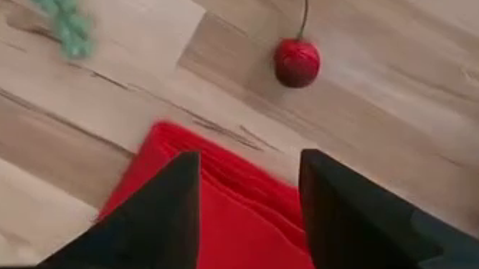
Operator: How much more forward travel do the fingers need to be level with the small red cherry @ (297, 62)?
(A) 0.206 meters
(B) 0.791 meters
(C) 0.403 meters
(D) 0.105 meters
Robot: D
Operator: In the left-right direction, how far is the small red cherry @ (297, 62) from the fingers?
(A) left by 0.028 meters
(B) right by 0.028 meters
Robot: B
